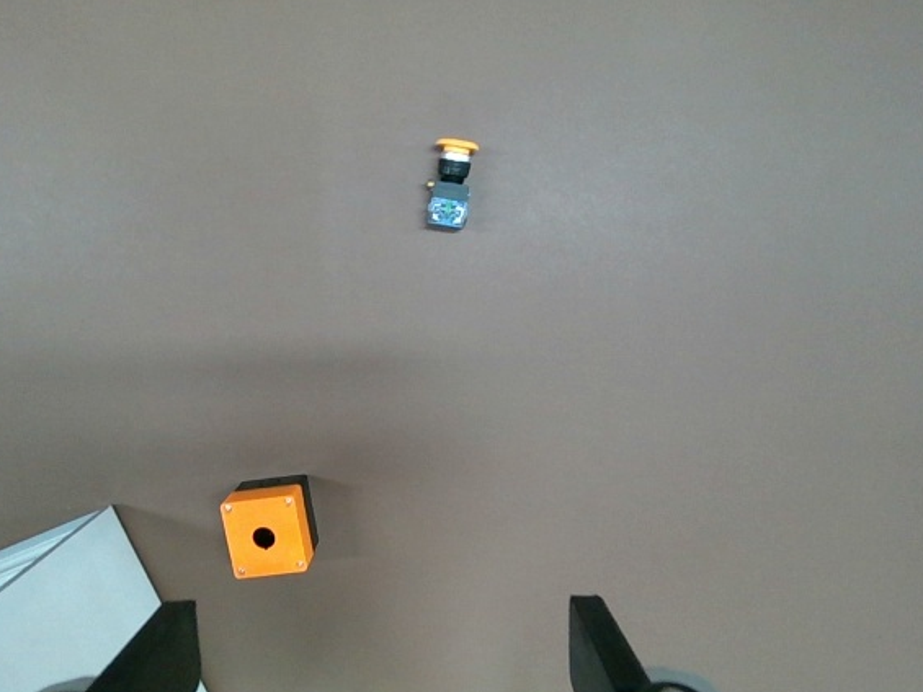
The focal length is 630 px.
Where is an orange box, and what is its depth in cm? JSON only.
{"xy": [267, 516], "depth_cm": 58.9}
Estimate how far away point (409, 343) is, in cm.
62.0
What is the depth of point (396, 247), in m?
0.604
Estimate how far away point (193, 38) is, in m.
0.574
